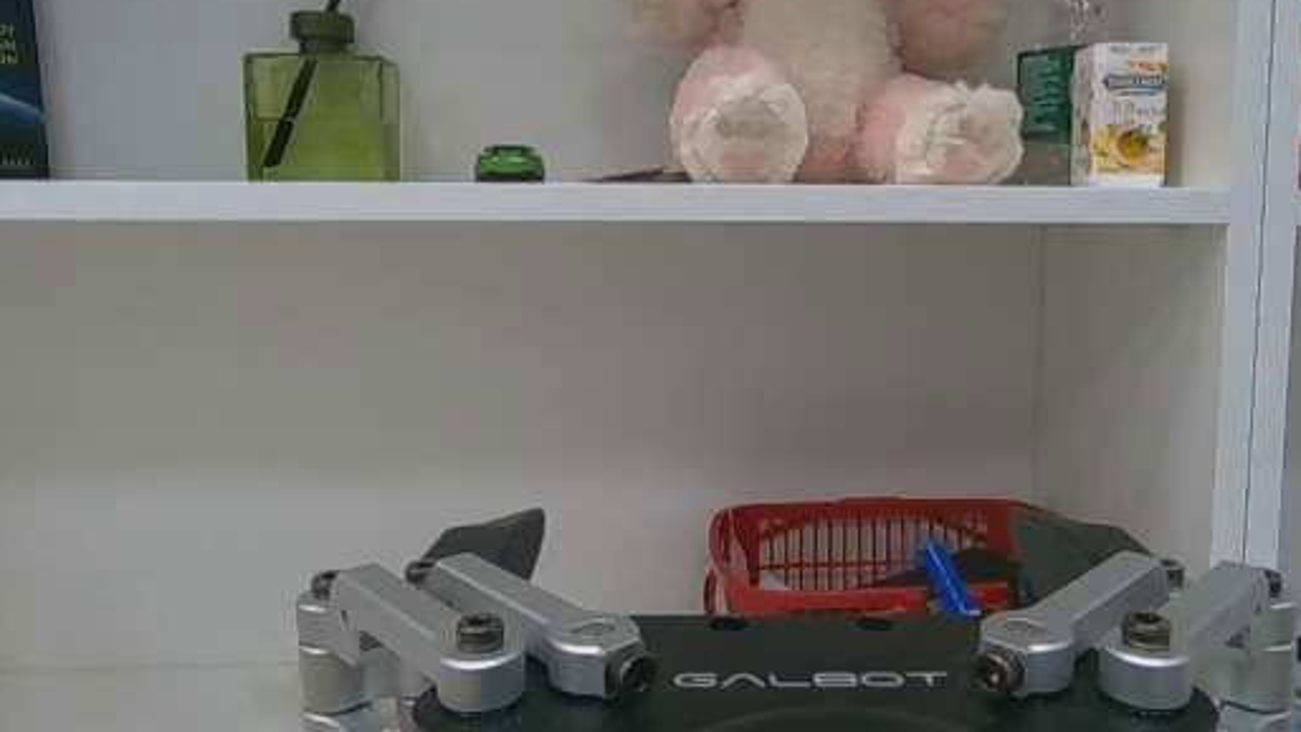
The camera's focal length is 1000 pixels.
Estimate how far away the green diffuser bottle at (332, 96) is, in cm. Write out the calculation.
Actual span ≈ 9.7 cm
Edges: (246, 96), (398, 96)
Apparent span = 398 - 246 = 152 px
Distance from the camera = focal length × actual span / apparent span = 1000 × 9.7 / 152 = 63.8 cm
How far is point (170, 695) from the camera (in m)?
0.680
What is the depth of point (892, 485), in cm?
75.8
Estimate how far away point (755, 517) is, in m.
0.733
